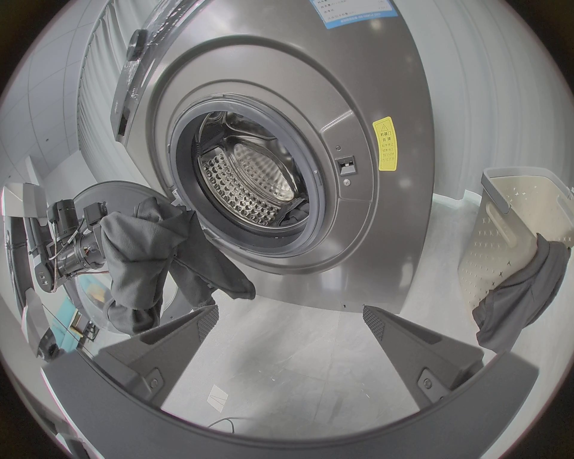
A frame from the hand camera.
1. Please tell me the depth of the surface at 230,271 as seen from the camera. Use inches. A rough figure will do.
13 inches
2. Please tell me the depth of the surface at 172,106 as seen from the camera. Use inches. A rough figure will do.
7 inches
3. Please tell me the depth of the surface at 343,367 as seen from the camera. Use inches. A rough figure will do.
13 inches
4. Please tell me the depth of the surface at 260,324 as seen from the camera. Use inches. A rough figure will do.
21 inches
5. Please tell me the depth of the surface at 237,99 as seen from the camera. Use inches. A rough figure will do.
6 inches
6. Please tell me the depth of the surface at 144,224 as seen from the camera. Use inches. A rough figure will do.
6 inches
